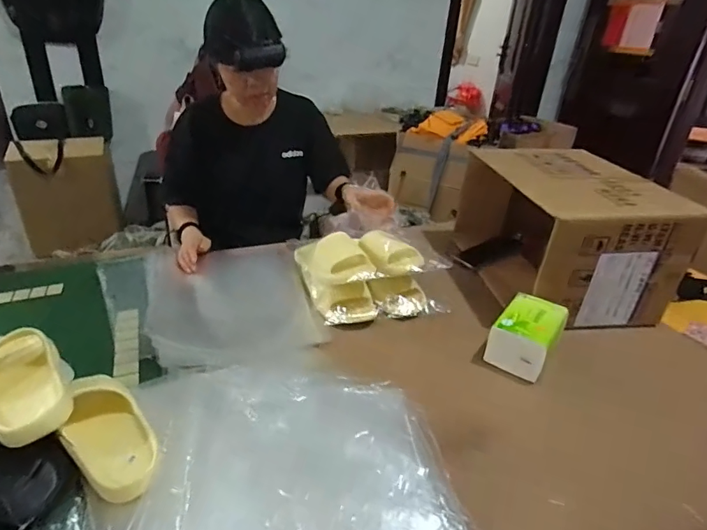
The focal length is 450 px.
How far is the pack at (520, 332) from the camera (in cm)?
78.4
